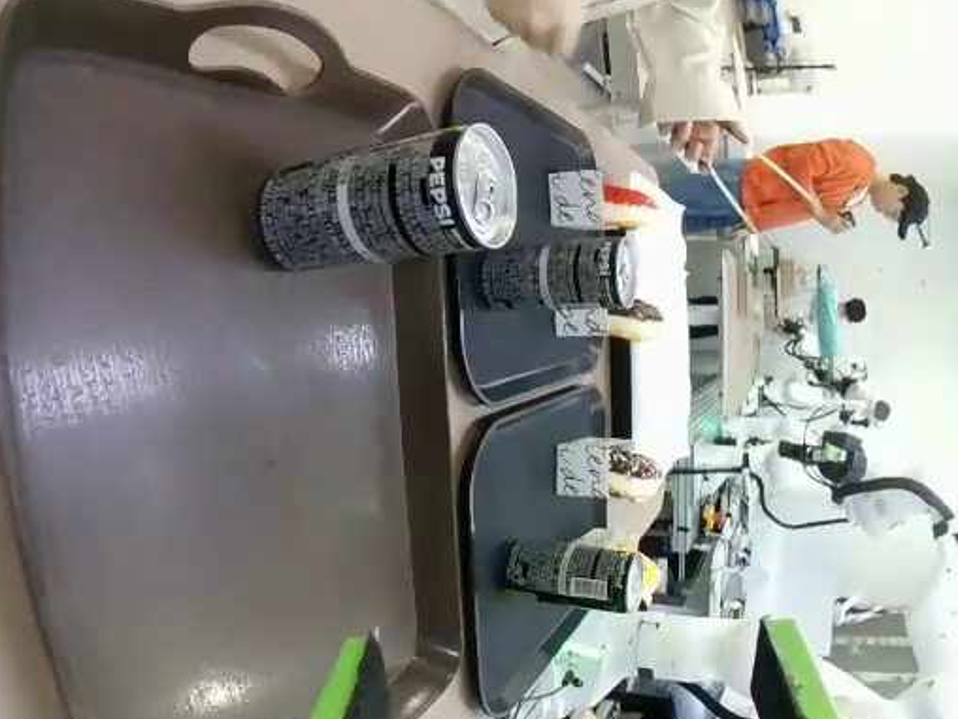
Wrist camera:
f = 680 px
What's the grasp width for the white paper near [581, 476]? 5.0 cm or so.
Which one is closer to the lens, the white paper near [581, 476] or the brown tray near [225, 425], in this image? Looks like the brown tray.
The brown tray near [225, 425] is how far from the white paper near [581, 476]? ~45.1 cm
